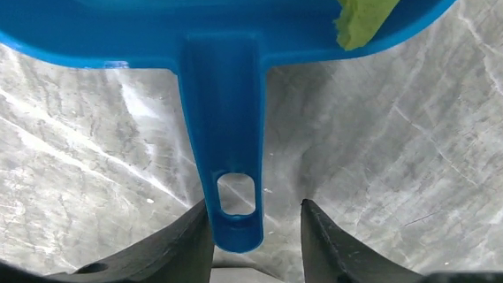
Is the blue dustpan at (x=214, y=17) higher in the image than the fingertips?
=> Yes.
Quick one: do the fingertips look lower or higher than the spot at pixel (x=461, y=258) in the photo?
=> Higher.
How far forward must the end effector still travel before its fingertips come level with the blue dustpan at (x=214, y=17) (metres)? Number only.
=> 0.008
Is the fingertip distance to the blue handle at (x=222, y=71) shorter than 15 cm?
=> Yes.
